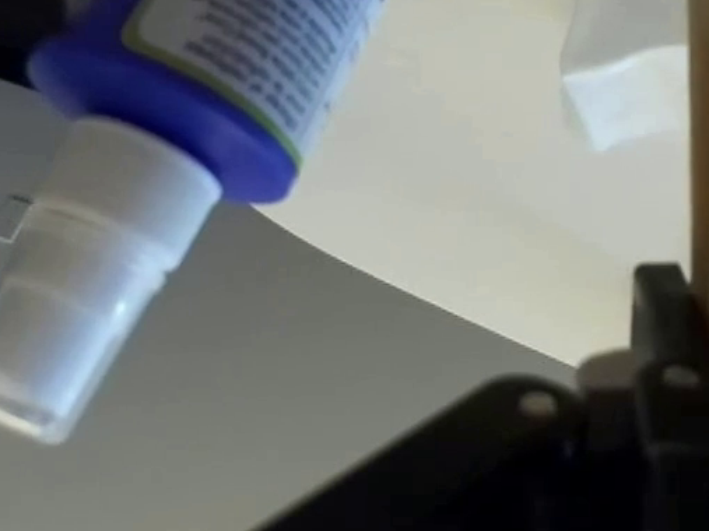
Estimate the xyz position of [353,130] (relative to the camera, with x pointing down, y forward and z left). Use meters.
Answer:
(-0.069, 0.527, 0.000)

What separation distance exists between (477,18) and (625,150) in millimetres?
93

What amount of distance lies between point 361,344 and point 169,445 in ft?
1.836

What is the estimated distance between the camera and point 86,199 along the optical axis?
179 millimetres

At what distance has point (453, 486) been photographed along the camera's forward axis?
10.5cm

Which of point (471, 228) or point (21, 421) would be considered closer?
point (21, 421)

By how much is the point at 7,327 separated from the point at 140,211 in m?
0.028

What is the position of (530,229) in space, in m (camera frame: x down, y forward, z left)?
(-0.019, 0.550, -0.096)

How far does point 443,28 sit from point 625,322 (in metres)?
0.293

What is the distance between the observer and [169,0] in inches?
6.87

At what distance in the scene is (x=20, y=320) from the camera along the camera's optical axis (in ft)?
0.581

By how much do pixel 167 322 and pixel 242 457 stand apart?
444 mm

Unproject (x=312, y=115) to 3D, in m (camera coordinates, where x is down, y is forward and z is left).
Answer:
(-0.028, 0.189, 0.007)

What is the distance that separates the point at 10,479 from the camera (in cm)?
287.6

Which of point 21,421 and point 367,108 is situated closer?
point 21,421

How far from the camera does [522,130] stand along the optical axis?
45.0cm

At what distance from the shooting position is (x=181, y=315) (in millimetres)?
2938

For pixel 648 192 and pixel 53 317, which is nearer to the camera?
pixel 53 317

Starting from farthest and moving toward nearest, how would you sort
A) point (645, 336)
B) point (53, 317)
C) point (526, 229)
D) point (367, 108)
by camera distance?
point (526, 229) → point (367, 108) → point (53, 317) → point (645, 336)

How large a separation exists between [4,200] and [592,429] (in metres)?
3.216

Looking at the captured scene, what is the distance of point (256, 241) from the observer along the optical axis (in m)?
2.977

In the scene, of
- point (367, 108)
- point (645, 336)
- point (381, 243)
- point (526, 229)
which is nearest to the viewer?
point (645, 336)

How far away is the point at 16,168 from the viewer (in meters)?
3.194
